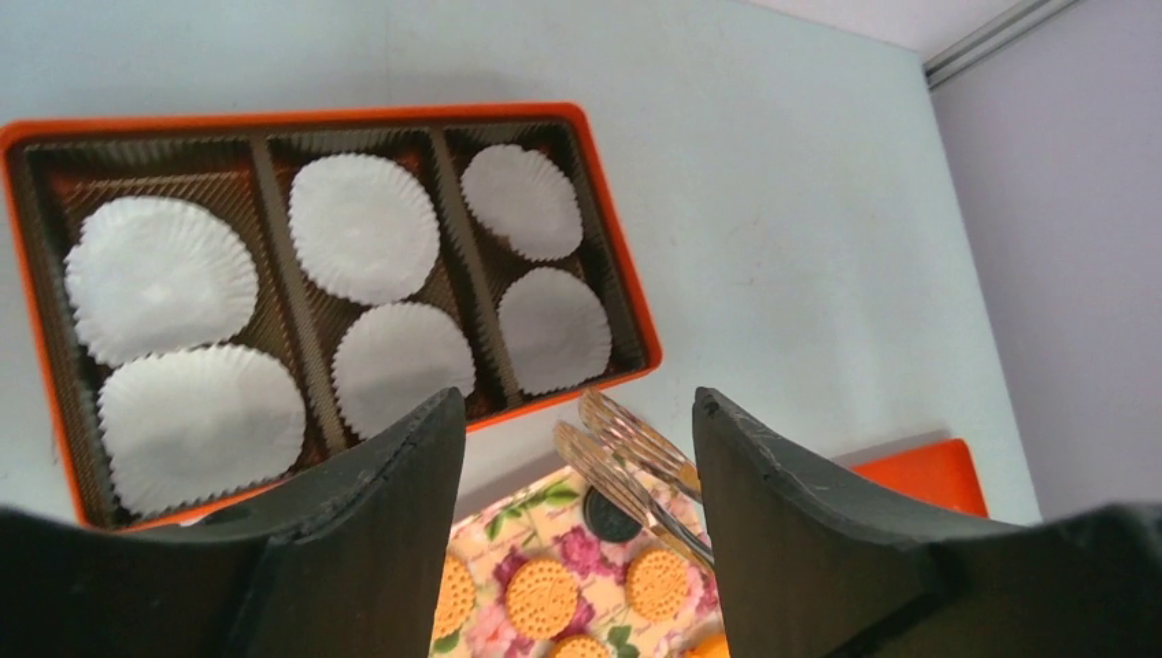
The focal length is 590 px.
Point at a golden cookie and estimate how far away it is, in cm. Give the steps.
Pixel: (543, 595)
Edges: (513, 626), (568, 572)
Apparent size = √((568 - 513)² + (626 - 572)²) = 77 px
Physical size ≈ 4.6 cm
Distance = focal length · physical size / apparent size = 590 · 4.6 / 77 = 35.2 cm
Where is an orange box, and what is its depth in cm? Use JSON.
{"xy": [446, 117], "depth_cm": 37.7}
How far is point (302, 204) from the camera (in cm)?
35.6
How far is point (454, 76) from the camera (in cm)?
44.2
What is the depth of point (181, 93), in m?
0.356
